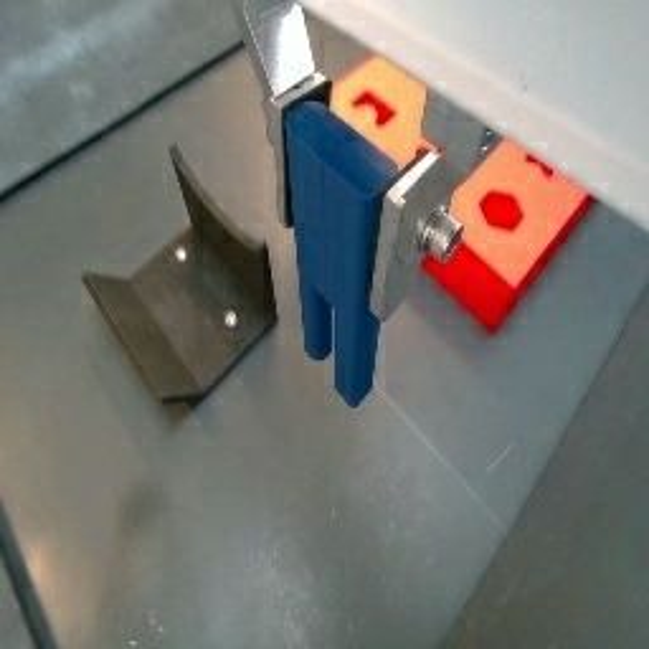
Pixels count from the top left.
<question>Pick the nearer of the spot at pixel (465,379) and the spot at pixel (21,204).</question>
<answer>The spot at pixel (465,379) is closest.</answer>
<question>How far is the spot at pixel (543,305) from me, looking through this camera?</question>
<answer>It's 34.0 centimetres away.</answer>
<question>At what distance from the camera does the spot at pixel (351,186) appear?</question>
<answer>11.1 centimetres from the camera.</answer>
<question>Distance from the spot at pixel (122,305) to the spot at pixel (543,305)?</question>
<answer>Roughly 35.4 centimetres.</answer>
